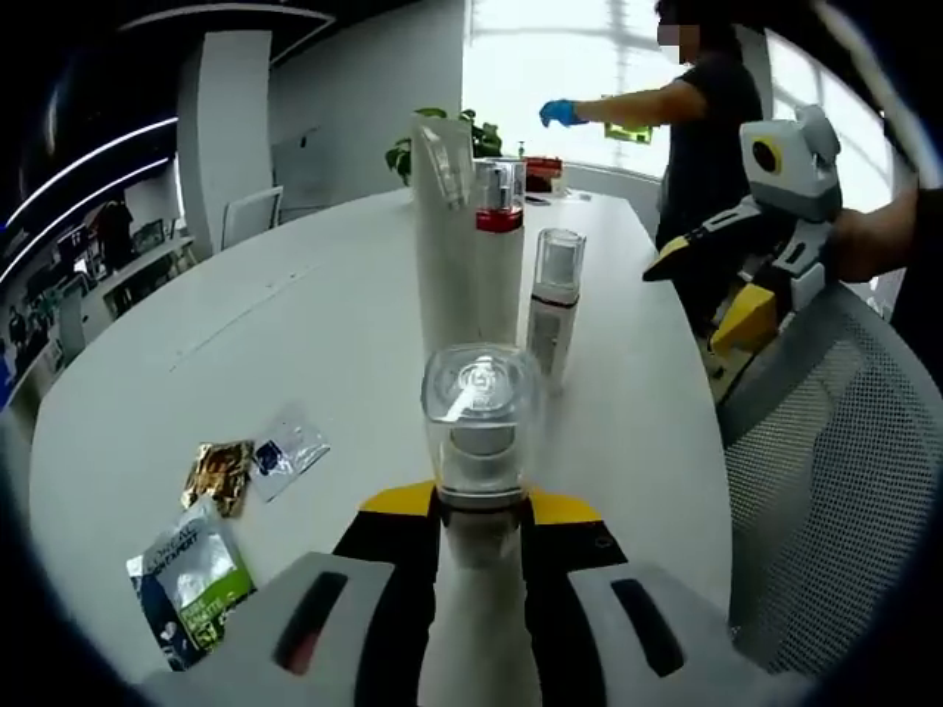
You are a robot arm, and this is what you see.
Q: Say how far the potted plant seen at (x=486, y=143) is from the bottle seen at (x=557, y=271).
A: 0.843 m.
Q: Give me the width of the bottle seen at (x=557, y=271), please.
A: 0.028 m.
Q: What distance separates the gold wrapper from the camera?
A: 0.161 m.
Q: closer to camera: the bottle seen at (x=557, y=271) or the potted plant?
A: The bottle.
